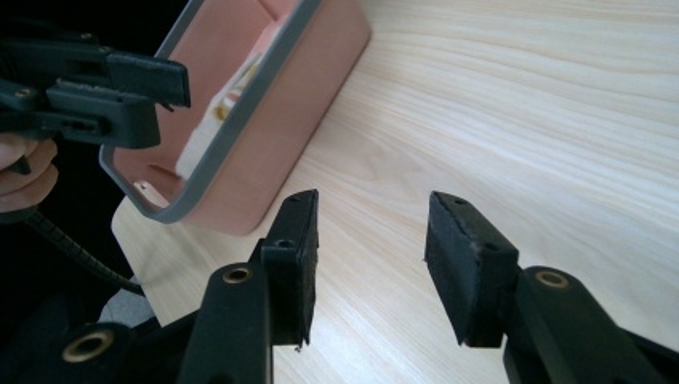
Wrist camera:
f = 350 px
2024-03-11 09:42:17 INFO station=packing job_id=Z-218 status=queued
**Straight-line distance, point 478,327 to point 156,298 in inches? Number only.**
15.0

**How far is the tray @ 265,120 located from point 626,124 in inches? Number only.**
9.4

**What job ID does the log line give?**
The job ID in the log line is Z-218.

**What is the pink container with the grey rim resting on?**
The light wooden table

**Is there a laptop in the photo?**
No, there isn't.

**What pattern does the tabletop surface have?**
A light wood grain

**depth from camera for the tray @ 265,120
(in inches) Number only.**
10.9

